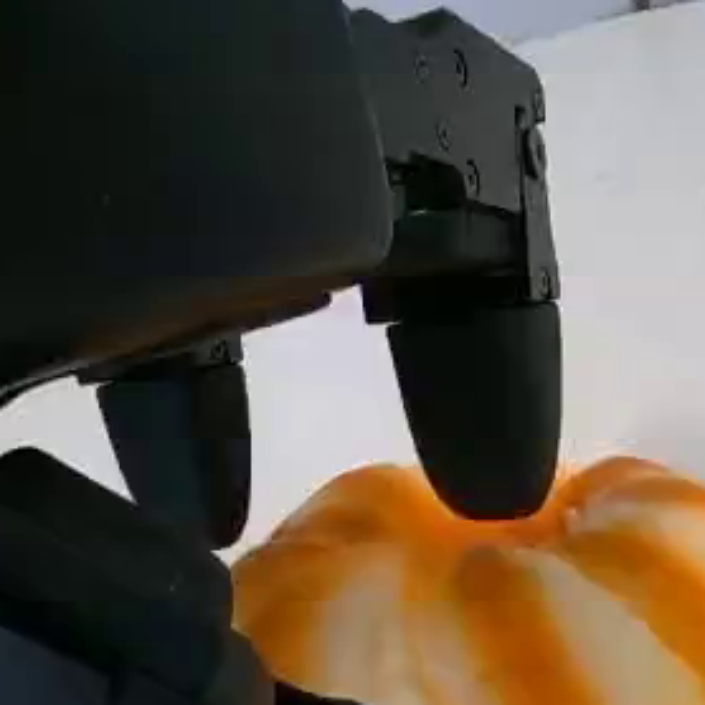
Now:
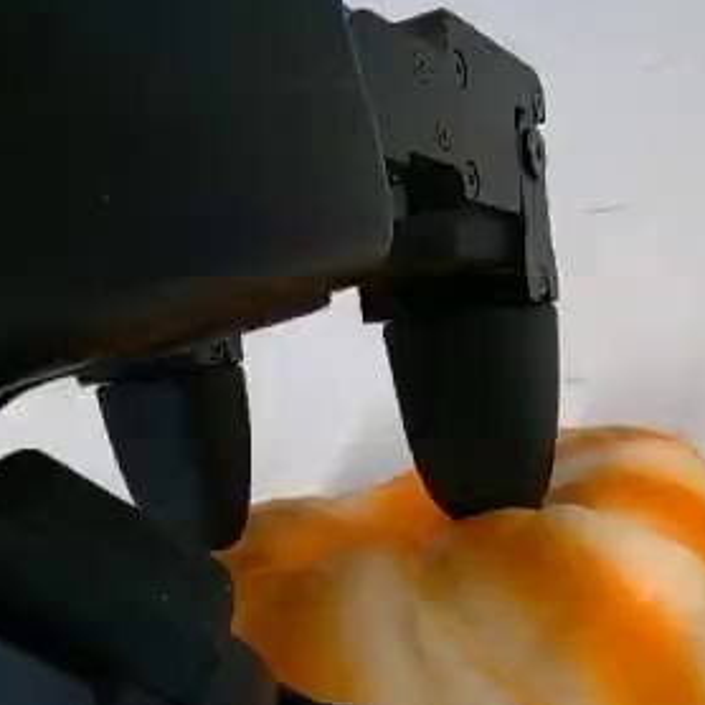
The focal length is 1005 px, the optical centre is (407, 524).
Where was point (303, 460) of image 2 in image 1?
hidden
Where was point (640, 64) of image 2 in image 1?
[569, 178]
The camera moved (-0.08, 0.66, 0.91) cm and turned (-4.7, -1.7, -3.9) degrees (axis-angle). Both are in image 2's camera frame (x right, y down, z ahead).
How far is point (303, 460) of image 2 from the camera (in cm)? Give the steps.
Same point in image 1: hidden, so can't triangulate
Depth by eye: about 25.5 cm
